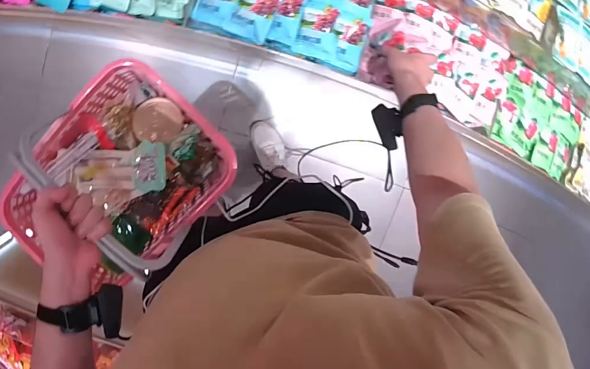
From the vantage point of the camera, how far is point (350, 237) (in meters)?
0.544

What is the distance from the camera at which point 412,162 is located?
476mm

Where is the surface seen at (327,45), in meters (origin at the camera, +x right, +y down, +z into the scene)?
(0.073, -0.265, 0.661)

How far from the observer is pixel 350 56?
0.681 meters

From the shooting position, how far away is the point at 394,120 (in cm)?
56.3

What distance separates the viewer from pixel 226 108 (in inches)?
52.85

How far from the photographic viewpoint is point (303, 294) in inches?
12.25

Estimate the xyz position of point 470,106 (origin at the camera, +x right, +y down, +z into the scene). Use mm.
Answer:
(412, -178, 744)

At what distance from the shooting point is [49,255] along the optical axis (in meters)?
0.337

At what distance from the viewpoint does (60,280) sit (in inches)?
13.47

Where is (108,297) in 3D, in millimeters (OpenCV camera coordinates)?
(-225, 141, 386)

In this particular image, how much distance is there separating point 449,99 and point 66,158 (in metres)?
0.775

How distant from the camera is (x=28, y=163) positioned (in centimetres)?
36.4
